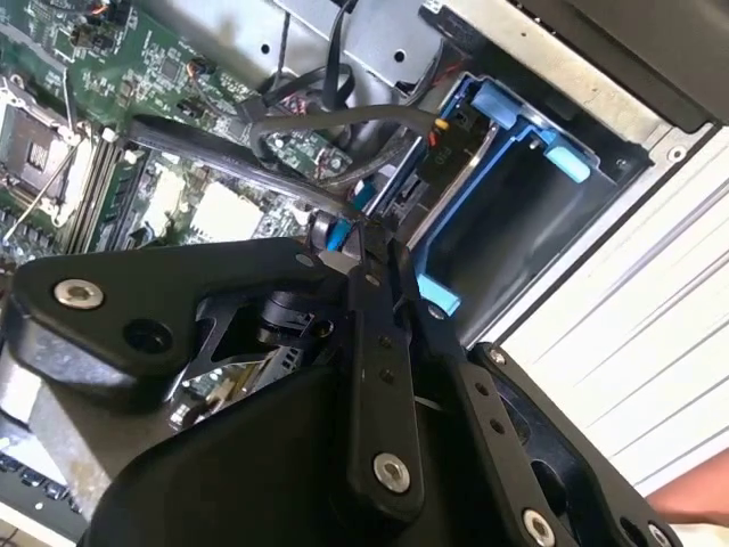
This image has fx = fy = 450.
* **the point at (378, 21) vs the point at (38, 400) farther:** The point at (378, 21)
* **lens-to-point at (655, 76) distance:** 133 mm
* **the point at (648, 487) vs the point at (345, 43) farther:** The point at (648, 487)
